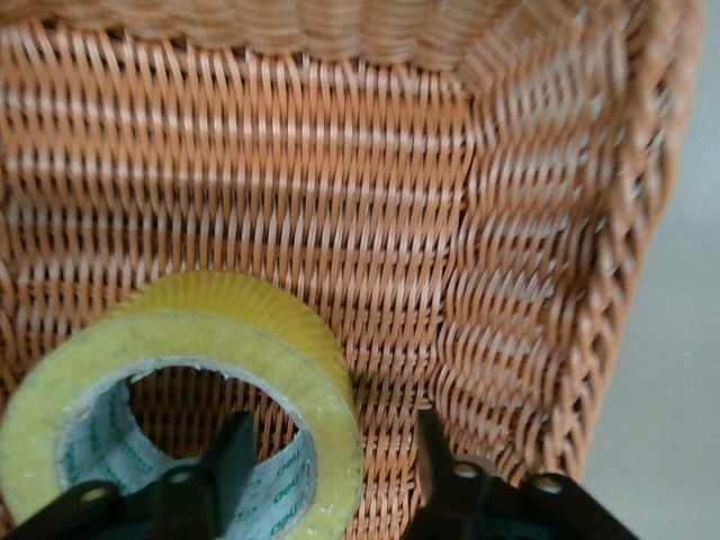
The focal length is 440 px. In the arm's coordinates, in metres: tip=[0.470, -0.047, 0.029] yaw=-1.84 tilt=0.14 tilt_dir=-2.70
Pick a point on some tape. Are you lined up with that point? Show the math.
Tape: pixel (71, 432)
Spot straight below the gripper: (334, 430)
Gap right in the picture ≈ -0.083 m
Gap up in the picture ≈ 0.015 m
Picture right, in the arm's axes = (cos(yaw), sin(yaw)) = (cos(-1.84), sin(-1.84)) = (-0.266, -0.964)
Picture up, in the arm's axes = (-sin(yaw), cos(yaw)) = (0.964, -0.266)
Move = gap right · picture right + gap up · picture up = -0.083 · (-0.266, -0.964) + 0.015 · (0.964, -0.266) = (0.037, 0.076) m
New position = tip + move = (0.470, -0.047) + (0.037, 0.076) = (0.507, 0.029) m
Length of the move = √(0.037² + 0.076²) = 0.085 m
Lined up (within 0.02 m)? 0.085 ≥ 0.02, so no
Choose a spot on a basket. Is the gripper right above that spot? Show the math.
Basket: pixel (446, 169)
Spot straight below the gripper: (334, 430)
Gap right in the picture ≈ 0.047 m
Gap up in the picture ≈ 0.095 m
Picture right, in the arm's axes = (cos(yaw), sin(yaw)) = (cos(-1.84), sin(-1.84)) = (-0.266, -0.964)
Picture up, in the arm's axes = (-sin(yaw), cos(yaw)) = (0.964, -0.266)
Move = gap right · picture right + gap up · picture up = 0.047 · (-0.266, -0.964) + 0.095 · (0.964, -0.266) = (0.079, -0.071) m
New position = tip + move = (0.470, -0.047) + (0.079, -0.071) = (0.549, -0.118) m
Length of the move = √(0.079² + (-0.071)²) = 0.106 m
Lined up (within 0.02 m)? 0.106 ≥ 0.02, so no
